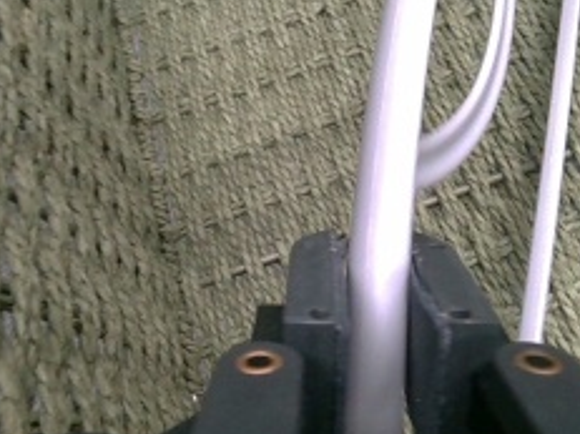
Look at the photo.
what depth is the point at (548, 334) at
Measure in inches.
6.9 inches
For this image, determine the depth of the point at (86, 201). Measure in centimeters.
15.8 centimeters
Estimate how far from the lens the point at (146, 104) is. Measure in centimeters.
23.8 centimeters
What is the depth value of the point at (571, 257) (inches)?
7.1 inches
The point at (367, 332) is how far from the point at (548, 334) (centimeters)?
11.4 centimeters
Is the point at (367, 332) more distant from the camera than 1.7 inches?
yes
